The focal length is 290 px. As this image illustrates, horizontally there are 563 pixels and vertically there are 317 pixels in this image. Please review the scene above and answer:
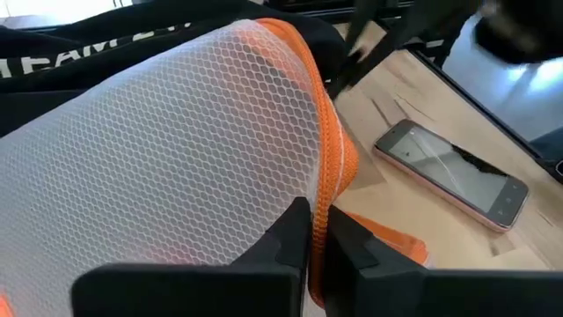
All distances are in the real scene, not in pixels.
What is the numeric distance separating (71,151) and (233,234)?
10.2 cm

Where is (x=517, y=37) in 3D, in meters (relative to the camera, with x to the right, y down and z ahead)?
(0.144, -0.076, 0.173)

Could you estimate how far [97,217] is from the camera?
147mm

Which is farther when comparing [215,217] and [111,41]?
[111,41]

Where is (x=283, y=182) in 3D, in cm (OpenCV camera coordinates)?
(0.0, 1.0, 12.9)

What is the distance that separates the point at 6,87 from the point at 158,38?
14.1 centimetres

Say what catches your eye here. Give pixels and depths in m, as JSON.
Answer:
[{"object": "phone", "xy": [453, 172], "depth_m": 0.307}]

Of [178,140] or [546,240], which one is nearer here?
[178,140]

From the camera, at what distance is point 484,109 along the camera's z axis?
390 mm

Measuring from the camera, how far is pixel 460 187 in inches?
11.56

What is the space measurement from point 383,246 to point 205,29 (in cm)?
31.7

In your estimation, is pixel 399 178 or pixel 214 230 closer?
pixel 214 230

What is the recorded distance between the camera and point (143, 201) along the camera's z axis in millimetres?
143

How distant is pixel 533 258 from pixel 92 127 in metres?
0.36

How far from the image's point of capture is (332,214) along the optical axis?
8.6 cm

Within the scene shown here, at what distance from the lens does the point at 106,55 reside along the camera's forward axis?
27.8 centimetres

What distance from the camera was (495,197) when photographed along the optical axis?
286 mm

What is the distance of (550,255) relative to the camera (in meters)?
0.26
